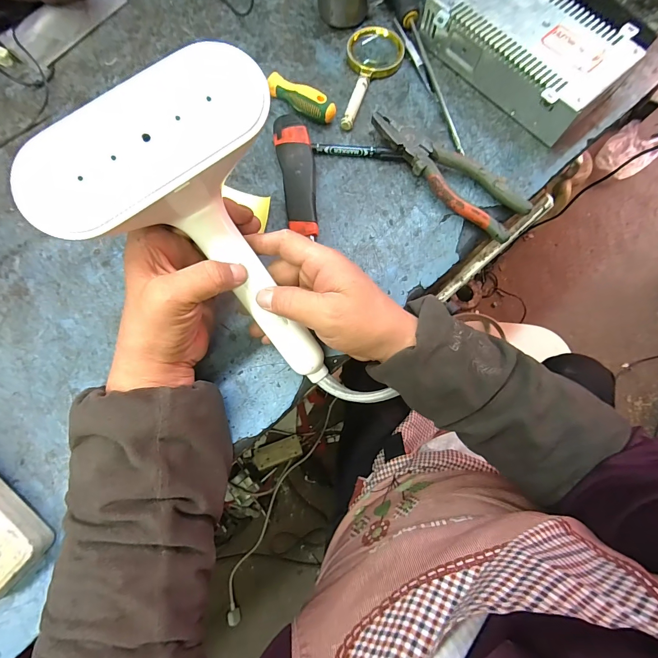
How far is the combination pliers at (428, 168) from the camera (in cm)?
37.2
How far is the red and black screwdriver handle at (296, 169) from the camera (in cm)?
37.4
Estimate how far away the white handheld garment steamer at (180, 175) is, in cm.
28.3
